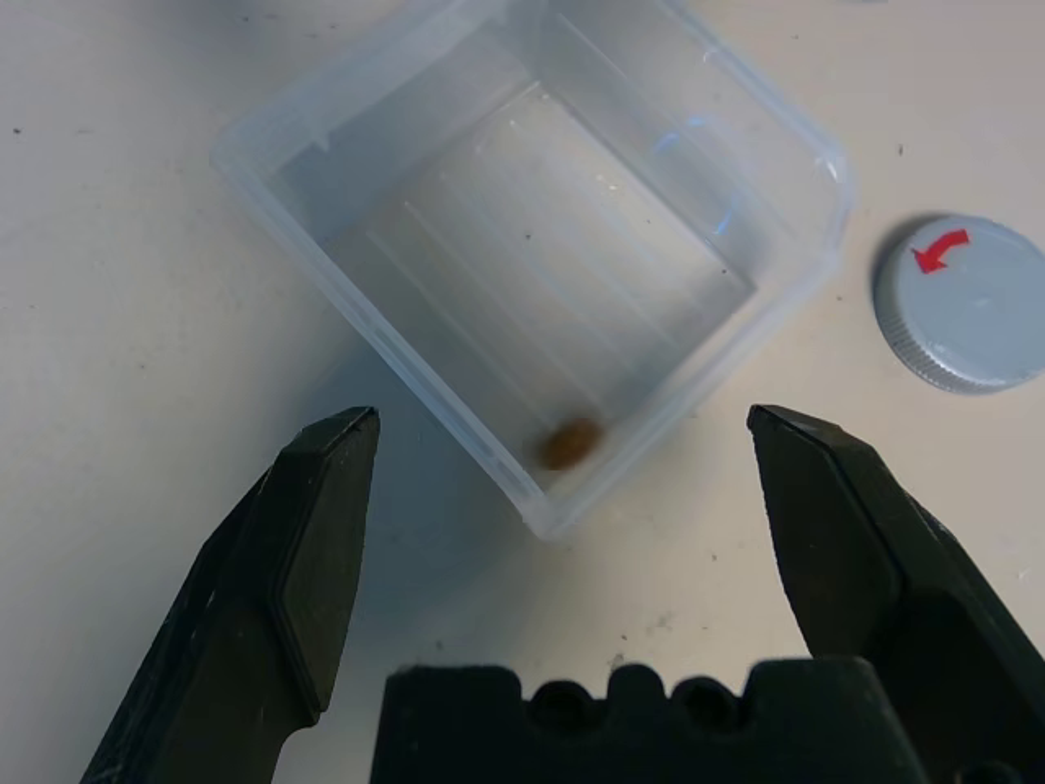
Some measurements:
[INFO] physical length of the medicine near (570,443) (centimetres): 1.9
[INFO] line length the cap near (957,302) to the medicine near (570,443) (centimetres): 11.2
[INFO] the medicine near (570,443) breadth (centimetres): 1.0
